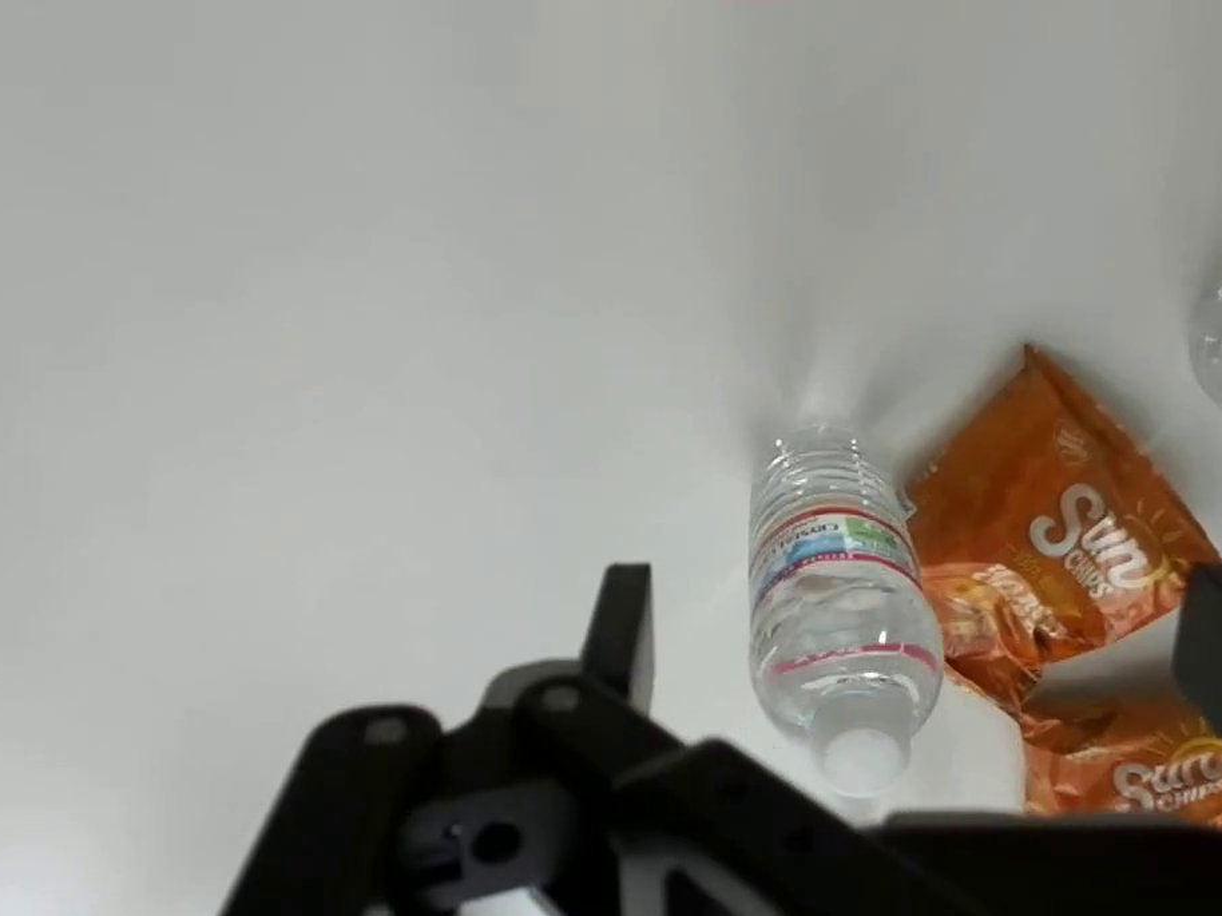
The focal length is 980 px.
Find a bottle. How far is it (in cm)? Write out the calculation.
Position in the image: (845, 653)
Opposite edges: (752, 612), (932, 612)
Apparent size = 932 − 752 = 180 px
Actual size ≈ 5.8 cm
Distance from the camera = focal length × actual size / apparent size = 980 × 5.8 / 180 = 31.6 cm
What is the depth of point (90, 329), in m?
0.432
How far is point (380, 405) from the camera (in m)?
0.442
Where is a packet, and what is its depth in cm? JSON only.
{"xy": [1125, 753], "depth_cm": 46.9}
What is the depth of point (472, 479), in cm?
45.5
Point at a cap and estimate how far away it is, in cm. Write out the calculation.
Position in the image: (864, 717)
Opposite edges: (862, 688), (862, 796)
Apparent size = 796 − 688 = 108 px
Actual size ≈ 3.2 cm
Distance from the camera = focal length × actual size / apparent size = 980 × 3.2 / 108 = 29.0 cm
